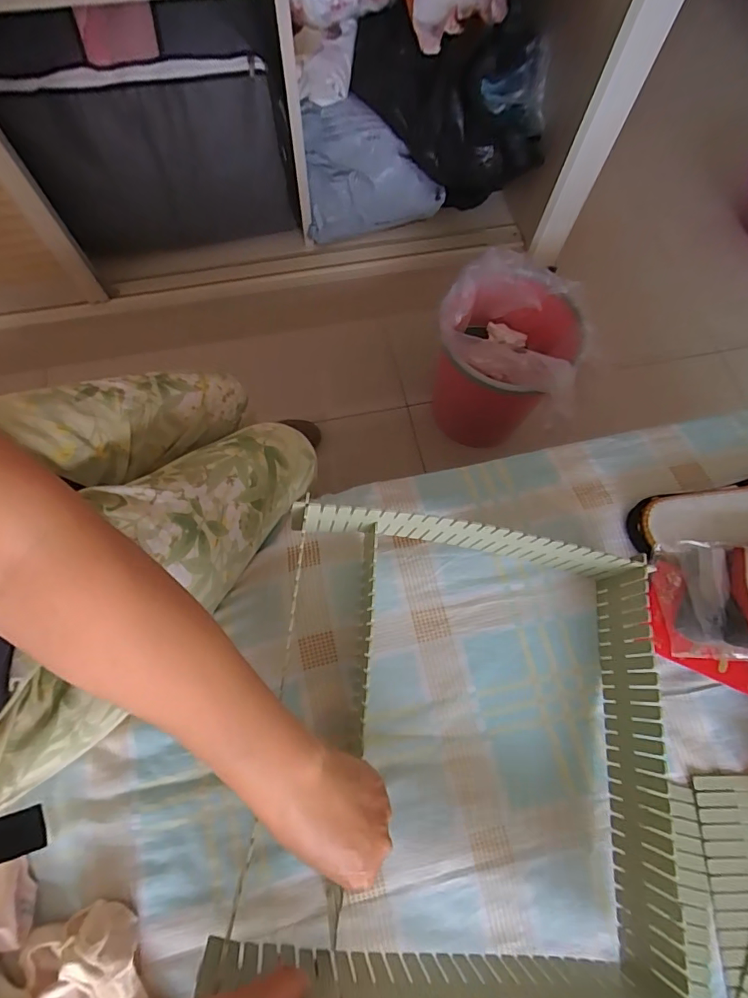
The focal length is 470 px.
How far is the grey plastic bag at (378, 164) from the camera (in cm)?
97.2
